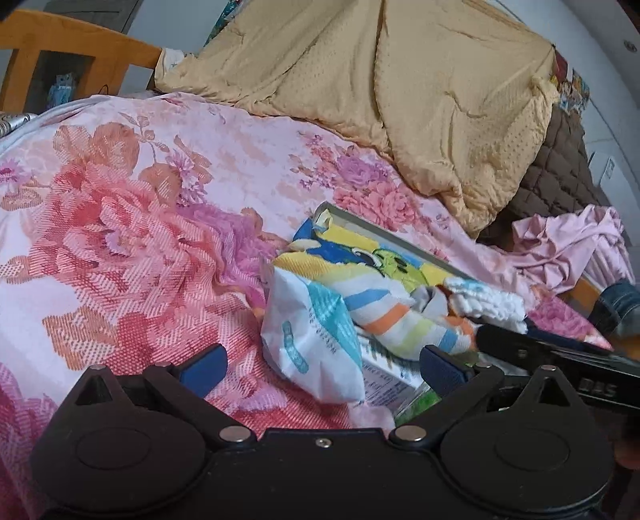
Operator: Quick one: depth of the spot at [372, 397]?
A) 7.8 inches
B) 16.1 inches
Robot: A) 7.8 inches
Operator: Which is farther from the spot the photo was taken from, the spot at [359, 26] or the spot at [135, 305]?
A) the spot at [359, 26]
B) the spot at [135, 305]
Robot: A) the spot at [359, 26]
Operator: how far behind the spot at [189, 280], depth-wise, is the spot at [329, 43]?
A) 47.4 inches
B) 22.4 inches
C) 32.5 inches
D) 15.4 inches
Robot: B) 22.4 inches
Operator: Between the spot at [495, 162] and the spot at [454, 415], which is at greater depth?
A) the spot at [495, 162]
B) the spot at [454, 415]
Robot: A) the spot at [495, 162]
